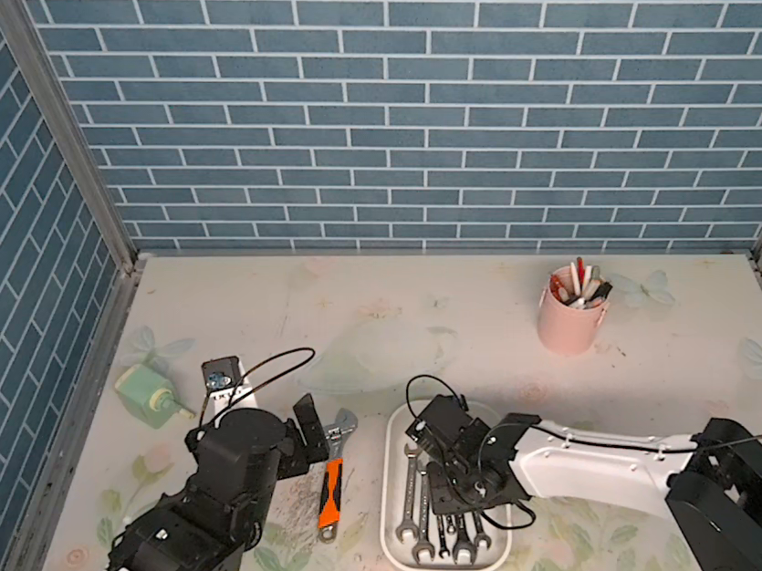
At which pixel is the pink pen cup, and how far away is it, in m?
(567, 326), 1.036 m
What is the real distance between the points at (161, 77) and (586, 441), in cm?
81.2
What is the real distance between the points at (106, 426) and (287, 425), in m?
0.480
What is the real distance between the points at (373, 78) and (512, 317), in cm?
44.5
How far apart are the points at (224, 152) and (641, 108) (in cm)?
66.8
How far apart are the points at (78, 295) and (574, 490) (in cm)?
88.9
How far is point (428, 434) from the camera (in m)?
0.746
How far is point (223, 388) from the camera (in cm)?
65.3
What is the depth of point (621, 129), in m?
1.064
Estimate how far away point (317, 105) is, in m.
1.032
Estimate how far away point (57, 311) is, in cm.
104.1
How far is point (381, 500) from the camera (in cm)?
86.0
